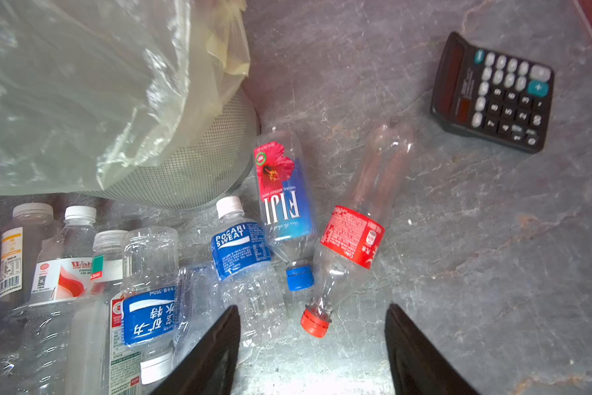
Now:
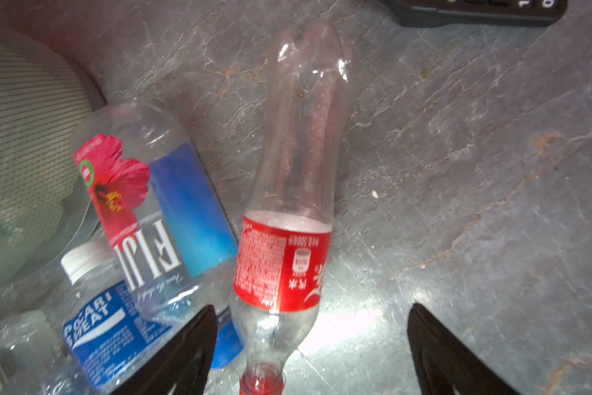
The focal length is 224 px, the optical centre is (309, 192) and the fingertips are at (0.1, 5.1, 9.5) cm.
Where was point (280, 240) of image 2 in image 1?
[363, 222]
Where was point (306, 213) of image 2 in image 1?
[375, 213]
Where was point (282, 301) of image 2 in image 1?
[356, 256]
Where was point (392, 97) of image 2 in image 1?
[431, 168]
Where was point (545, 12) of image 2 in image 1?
[530, 146]
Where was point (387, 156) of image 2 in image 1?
[422, 201]
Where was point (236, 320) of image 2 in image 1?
[318, 262]
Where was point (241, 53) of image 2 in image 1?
[345, 120]
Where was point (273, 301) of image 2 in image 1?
[351, 254]
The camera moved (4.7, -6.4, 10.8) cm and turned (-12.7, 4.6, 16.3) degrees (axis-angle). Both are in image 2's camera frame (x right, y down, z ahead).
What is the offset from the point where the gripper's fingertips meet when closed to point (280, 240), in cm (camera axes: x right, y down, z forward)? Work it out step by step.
Same point in image 1: (363, 222)
Lens distortion: small
Corrected for the turn = (363, 222) rotated by (12.7, -4.6, -16.3) degrees = (344, 159)
Disparity in y = 159 - 240 = -81 px
Pixels from centre = 159 - 192 = -33 px
Depth = (focal length * move down - pixels from centre * move ahead) / disparity = (224 * (-6.4) - (-33) * 10.8) / (-81) = (-1433.6 - (-356.4)) / (-81) = -1077.2 / (-81) = 13.3 cm
Right of the camera ~ -1.7 cm
Down from the camera ~ 2.6 cm
Offset = (right, down, depth) - fingertips = (-1.7, 2.6, 13.3) - (0.1, 5.1, 9.5) = (-1.8, -2.5, 3.8) cm
Between the fingers? no
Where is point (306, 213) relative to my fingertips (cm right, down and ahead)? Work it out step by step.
Same point in image 1: (375, 213)
Lens distortion: small
Corrected for the turn = (375, 213) rotated by (12.7, -4.6, -16.3) degrees = (353, 147)
Disparity in y = 147 - 213 = -66 px
Pixels from centre = 147 - 192 = -45 px
Depth = (focal length * move down - pixels from centre * move ahead) / disparity = (224 * (-6.4) - (-45) * 10.8) / (-66) = (-1433.6 - (-486)) / (-66) = -947.6 / (-66) = 14.4 cm
Right of the camera = (x - centre x) * depth / focal length = (306 - 309) * 14.4 / 224 = -0.2 cm
Down from the camera = (y - centre y) * depth / focal length = (213 - 192) * 14.4 / 224 = 1.4 cm
Offset = (right, down, depth) - fingertips = (-0.2, 1.4, 14.4) - (0.1, 5.1, 9.5) = (-0.3, -3.7, 4.9) cm
Between the fingers? no
